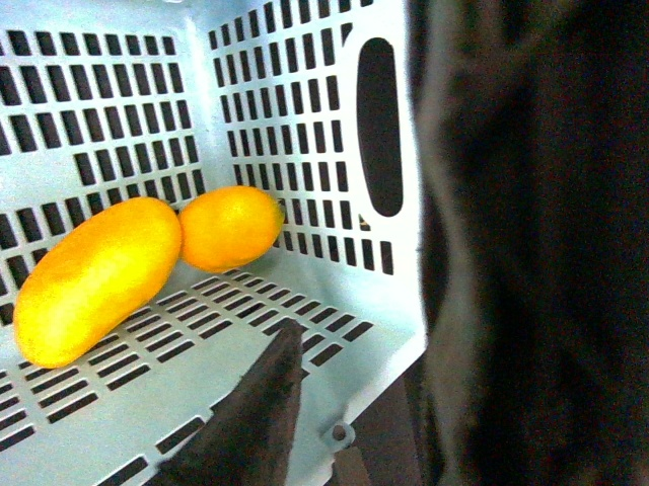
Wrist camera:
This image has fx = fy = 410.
Seen from the wrist camera, is moving the lemon toward the mango a move to the right or to the left?
left
Is the gripper opening of 200 millimeters too narrow to fit around the lemon? (yes/no)
no
